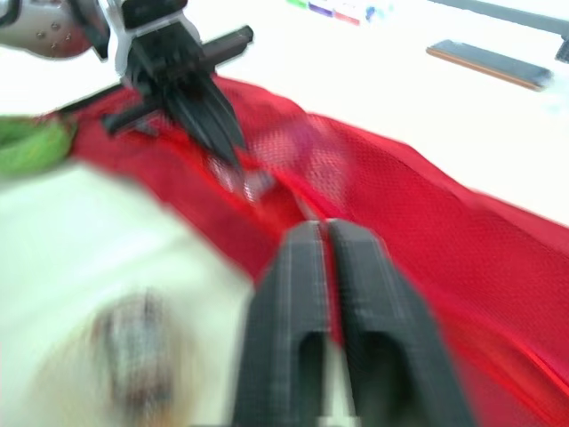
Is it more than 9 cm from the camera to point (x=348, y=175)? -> Yes
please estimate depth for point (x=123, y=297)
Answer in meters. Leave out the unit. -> 0.177
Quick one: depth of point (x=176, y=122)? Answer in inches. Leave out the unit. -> 8.6
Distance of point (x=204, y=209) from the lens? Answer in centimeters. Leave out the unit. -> 21.0
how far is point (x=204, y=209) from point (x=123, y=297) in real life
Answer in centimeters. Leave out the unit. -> 6.6
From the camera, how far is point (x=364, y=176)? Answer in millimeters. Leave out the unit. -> 217
